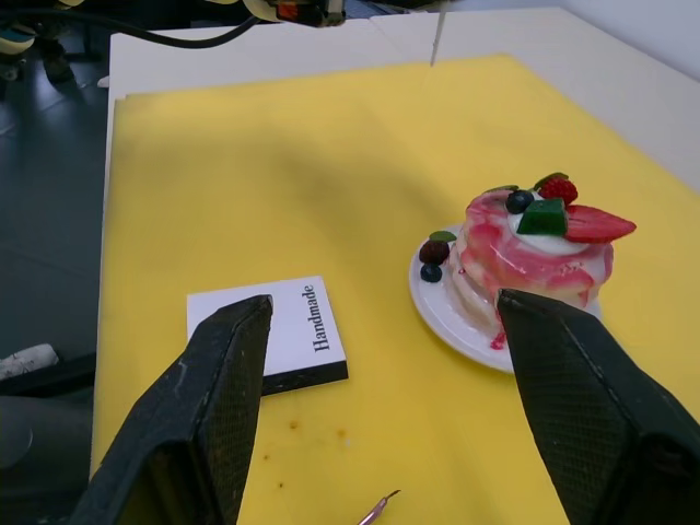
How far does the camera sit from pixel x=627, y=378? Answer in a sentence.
The camera sees pixel x=627, y=378 at a depth of 6.5 cm.

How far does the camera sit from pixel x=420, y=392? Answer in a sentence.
The camera sees pixel x=420, y=392 at a depth of 23.7 cm.

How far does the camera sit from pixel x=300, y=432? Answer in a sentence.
The camera sees pixel x=300, y=432 at a depth of 21.6 cm.

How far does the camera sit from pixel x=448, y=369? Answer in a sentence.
The camera sees pixel x=448, y=369 at a depth of 24.8 cm.

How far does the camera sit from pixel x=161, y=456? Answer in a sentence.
The camera sees pixel x=161, y=456 at a depth of 5.8 cm.

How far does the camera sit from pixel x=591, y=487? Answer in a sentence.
The camera sees pixel x=591, y=487 at a depth of 6.7 cm.

